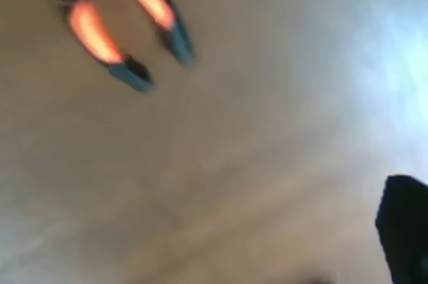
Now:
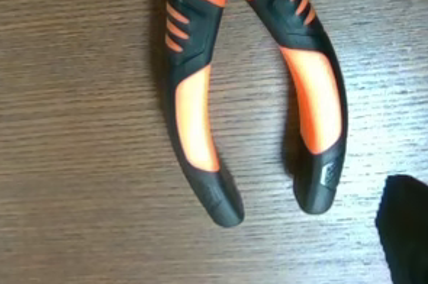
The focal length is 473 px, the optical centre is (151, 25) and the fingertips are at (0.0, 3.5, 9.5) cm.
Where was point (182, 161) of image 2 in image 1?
[101, 62]
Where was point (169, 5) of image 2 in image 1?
out of view
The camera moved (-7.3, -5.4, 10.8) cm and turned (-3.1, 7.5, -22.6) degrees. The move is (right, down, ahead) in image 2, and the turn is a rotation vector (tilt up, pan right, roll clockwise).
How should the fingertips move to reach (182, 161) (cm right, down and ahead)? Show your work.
In image 1: (101, 62)
Lens distortion: small
Corrected for the turn = (101, 62) rotated by (3.1, -7.5, 22.6) degrees = (33, 3)
Shift in y = 3 - 161 = -158 px
Pixels from centre = 3 - 25 = -22 px
Depth = (focal length · move down - pixels from centre · move ahead) / shift = (473 · (-5.4) - (-22) · 10.8) / (-158) = (-2554.2 - (-237.6)) / (-158) = -2316.6 / (-158) = 14.7 cm
Right of the camera = (x - centre x) · depth / focal length = (182 - 151) · 14.7 / 473 = 1.0 cm
Down from the camera = (y - centre y) · depth / focal length = (161 - 25) · 14.7 / 473 = 4.2 cm
From the fingertips = (right, down, depth) - fingertips = (1.0, 4.2, 14.7) - (0.0, 3.5, 9.5) = (1.0, 0.7, 5.2) cm
Between the fingers? no
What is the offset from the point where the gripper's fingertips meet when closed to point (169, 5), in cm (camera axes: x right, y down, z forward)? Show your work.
In image 1: out of view, so can't triangulate
Depth by eye ≈ 13.2 cm
Right of the camera = (x - centre x) · depth / focal length = (169 - 151) · 13.2 / 473 = 0.5 cm
Down from the camera = (y - centre y) · depth / focal length = (5 - 25) · 13.2 / 473 = -0.6 cm
From the fingertips = (right, down, depth) - fingertips = (0.5, -0.6, 13.2) - (0.0, 3.5, 9.5) = (0.5, -4.1, 3.7) cm
Between the fingers? no
